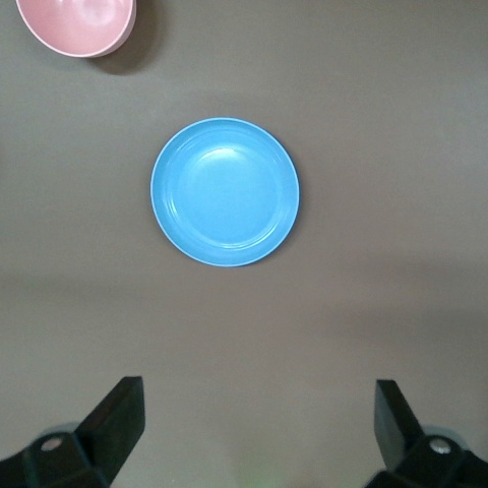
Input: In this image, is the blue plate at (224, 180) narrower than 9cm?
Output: No.
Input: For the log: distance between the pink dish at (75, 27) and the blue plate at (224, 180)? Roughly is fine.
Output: Estimated: 26cm.
